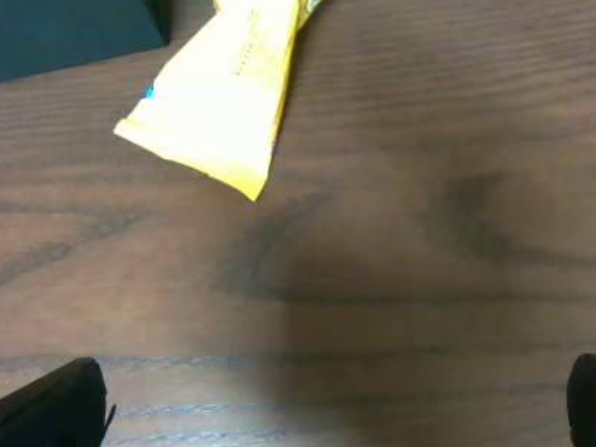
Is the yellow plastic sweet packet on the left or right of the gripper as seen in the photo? left
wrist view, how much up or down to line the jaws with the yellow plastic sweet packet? up 1.0 inches
